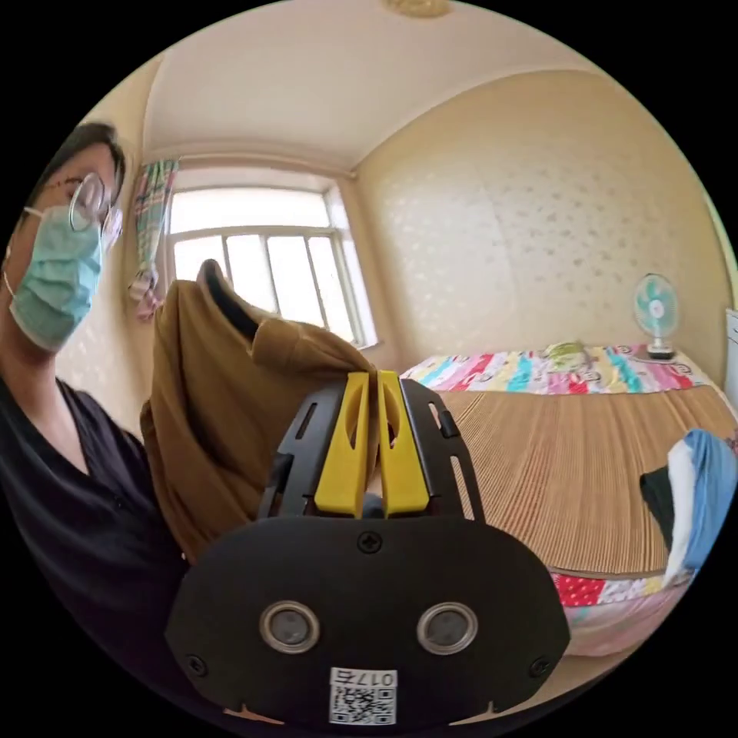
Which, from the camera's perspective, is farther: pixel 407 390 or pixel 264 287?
pixel 264 287

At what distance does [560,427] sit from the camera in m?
0.55

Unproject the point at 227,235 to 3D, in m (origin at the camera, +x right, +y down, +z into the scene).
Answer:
(-1.187, -1.178, 1.333)

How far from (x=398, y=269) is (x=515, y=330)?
4.012ft

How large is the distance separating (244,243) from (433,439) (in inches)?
83.47

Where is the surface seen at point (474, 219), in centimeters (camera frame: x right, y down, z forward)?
(80.5, -121.2, 128.2)

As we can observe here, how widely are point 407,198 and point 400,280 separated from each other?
0.82 meters

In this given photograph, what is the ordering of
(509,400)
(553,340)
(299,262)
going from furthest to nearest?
(299,262) > (553,340) > (509,400)

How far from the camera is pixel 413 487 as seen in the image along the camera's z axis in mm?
63

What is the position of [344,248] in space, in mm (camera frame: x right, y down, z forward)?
(-267, -1345, 2021)

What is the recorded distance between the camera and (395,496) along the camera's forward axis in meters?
0.06

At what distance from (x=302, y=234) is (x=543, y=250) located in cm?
206.9

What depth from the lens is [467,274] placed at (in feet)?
4.96

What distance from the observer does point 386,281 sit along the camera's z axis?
211.4cm

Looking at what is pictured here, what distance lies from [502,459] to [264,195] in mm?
2661

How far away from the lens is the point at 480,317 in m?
1.57

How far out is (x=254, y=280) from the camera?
5.056 ft

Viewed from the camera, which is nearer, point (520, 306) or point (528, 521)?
point (528, 521)

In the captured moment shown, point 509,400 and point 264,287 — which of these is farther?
point 264,287

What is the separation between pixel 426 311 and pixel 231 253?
5.907ft

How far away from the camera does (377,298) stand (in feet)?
6.96

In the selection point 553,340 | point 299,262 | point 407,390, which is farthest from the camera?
point 299,262

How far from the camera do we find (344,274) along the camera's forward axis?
2093mm
